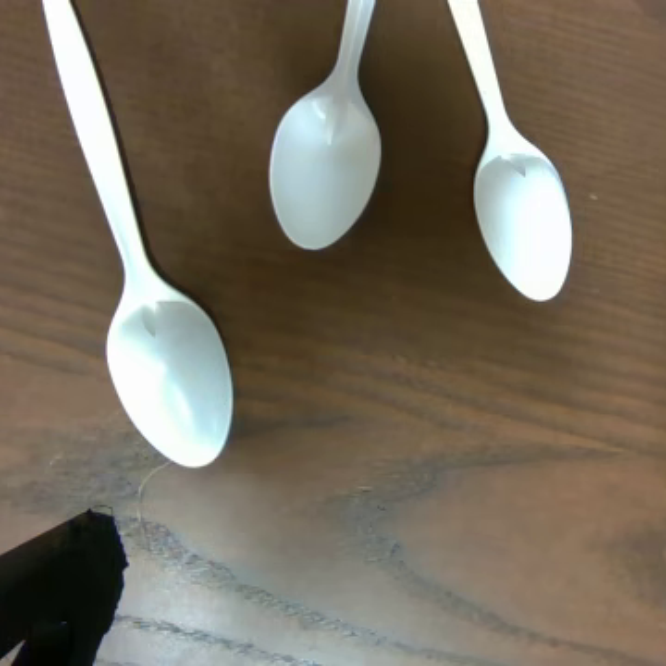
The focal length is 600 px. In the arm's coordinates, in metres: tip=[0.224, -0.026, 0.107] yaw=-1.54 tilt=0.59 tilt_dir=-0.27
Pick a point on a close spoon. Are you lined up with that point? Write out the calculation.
Close spoon: pixel (167, 359)
Where the gripper would land: (327, 462)
Error right in the image ≈ -0.054 m
Error up in the image ≈ 0.035 m
Image right, in the arm's axes = (cos(yaw), sin(yaw)) = (cos(-1.54), sin(-1.54)) = (0.031, -1.000)
Image up, in the arm's axes = (-sin(yaw), cos(yaw)) = (1.000, 0.031)
Move = error right × image right + error up × image up = -0.054 × (0.031, -1.000) + 0.035 × (1.000, 0.031) = (0.033, 0.055) m
Goal = tip + move = (0.224, -0.026) + (0.033, 0.055) = (0.257, 0.029) m
Distance to move = √(0.033² + 0.055²) = 0.064 m
Lined up (within 0.02 m)? 0.064 ≥ 0.02, so no
